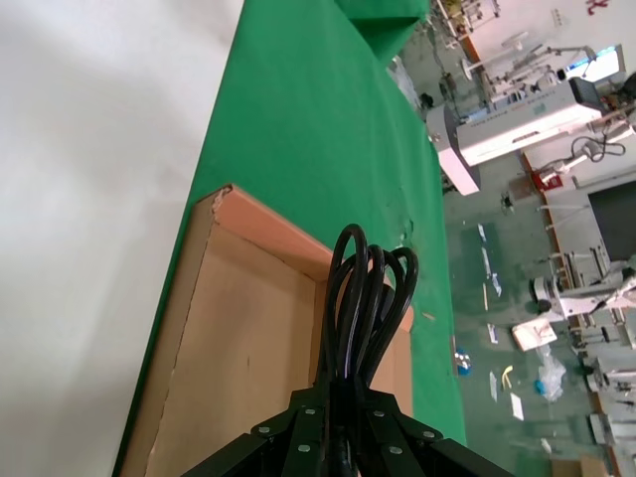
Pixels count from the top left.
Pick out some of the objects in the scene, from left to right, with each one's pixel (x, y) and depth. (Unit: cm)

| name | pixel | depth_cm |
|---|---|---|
| cardboard box | [240, 328] | 34.7 |
| white paper piece | [517, 406] | 327.7 |
| clear plastic bag | [552, 371] | 408.9 |
| white machine | [573, 103] | 254.2 |
| white machine | [608, 296] | 453.1 |
| lit computer screen | [610, 61] | 539.7 |

